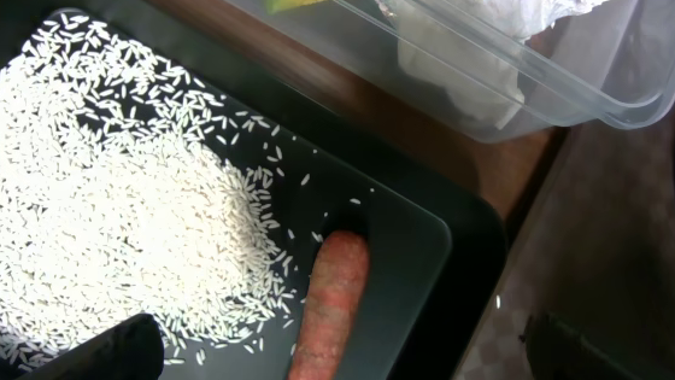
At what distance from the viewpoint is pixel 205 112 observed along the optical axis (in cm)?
20.8

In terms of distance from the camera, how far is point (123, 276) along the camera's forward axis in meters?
0.195

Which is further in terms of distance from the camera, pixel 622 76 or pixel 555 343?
pixel 622 76

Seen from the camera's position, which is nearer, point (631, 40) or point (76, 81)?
point (631, 40)

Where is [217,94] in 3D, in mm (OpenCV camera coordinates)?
(-64, -51, 210)

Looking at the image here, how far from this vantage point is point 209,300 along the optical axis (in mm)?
200

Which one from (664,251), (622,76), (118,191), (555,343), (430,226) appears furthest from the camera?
(664,251)

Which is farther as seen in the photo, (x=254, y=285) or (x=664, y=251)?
(x=664, y=251)

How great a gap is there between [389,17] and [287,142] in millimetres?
85

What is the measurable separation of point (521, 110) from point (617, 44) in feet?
0.179

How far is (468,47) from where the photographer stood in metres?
0.152

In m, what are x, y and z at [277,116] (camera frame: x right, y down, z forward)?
(-0.032, -0.039, 0.210)

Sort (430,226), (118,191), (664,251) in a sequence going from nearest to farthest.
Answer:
(118,191) < (430,226) < (664,251)

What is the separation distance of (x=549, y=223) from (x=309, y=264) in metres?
0.148

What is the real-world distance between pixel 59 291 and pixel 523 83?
23.5 cm

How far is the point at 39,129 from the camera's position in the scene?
195mm

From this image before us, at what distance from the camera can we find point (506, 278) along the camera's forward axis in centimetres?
22.8

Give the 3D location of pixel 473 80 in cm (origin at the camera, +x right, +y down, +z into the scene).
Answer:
(6.1, -4.9, 17.5)

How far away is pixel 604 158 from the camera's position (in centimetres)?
24.8

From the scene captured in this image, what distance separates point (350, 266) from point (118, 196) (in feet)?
0.400

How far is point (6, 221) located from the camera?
0.189 m

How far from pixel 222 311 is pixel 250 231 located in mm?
43

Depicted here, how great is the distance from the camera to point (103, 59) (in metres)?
0.202
